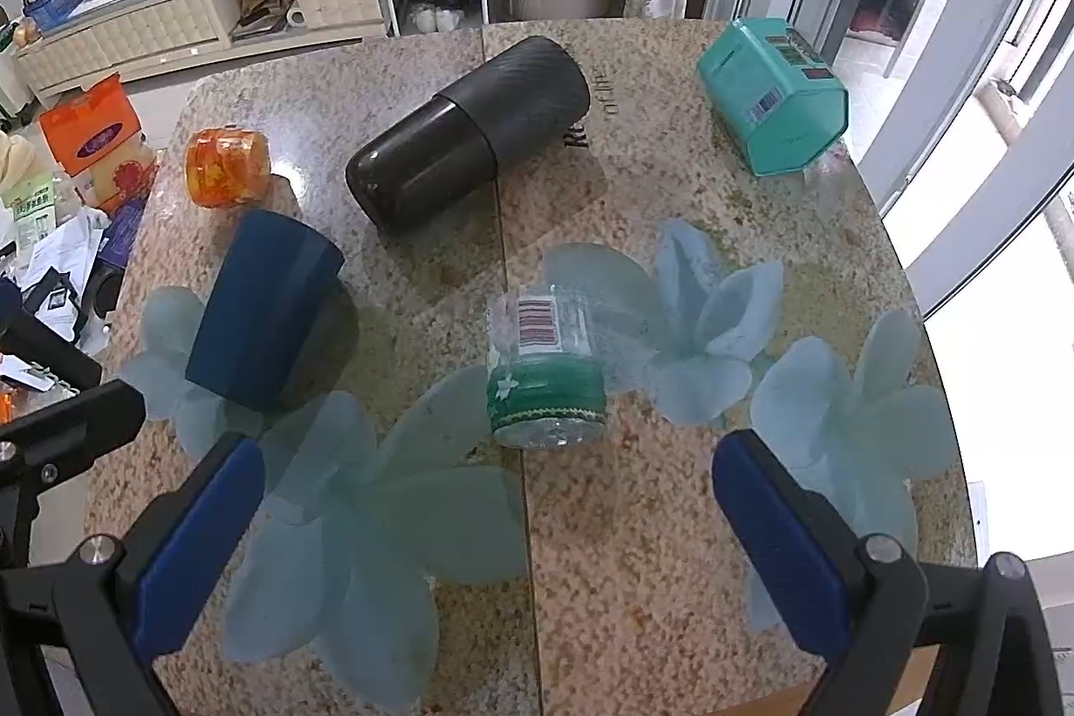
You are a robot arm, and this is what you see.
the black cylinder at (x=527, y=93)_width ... 7 cm.
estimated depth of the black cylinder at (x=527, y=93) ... 35 cm.
